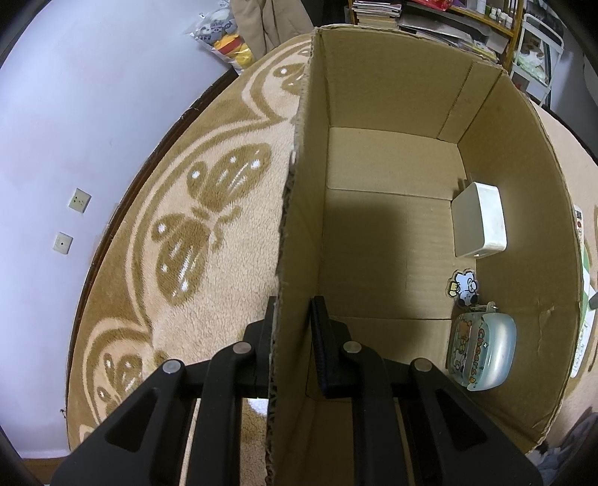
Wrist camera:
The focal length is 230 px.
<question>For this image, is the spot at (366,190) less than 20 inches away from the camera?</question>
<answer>yes</answer>
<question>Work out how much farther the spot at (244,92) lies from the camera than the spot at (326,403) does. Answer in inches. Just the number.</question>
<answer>6</answer>
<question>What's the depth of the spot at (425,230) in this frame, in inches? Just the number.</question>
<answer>6</answer>
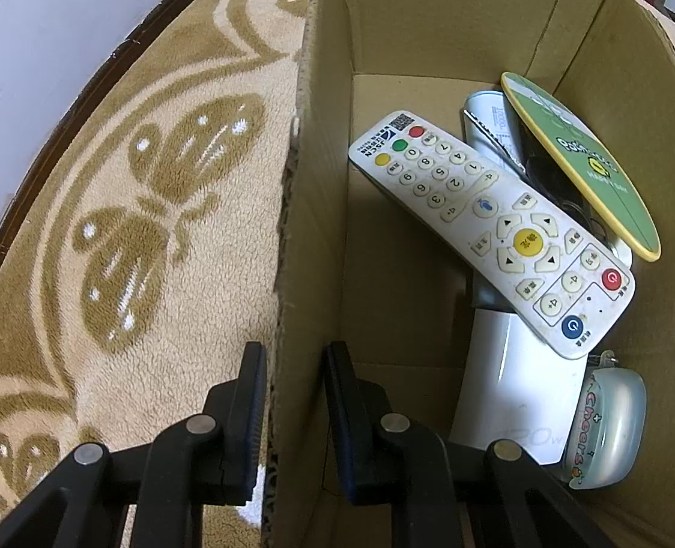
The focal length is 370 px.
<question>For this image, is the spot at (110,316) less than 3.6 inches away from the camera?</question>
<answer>no</answer>
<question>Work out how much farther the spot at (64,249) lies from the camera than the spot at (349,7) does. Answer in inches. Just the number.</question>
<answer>3</answer>
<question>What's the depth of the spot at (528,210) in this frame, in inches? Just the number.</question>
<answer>5</answer>
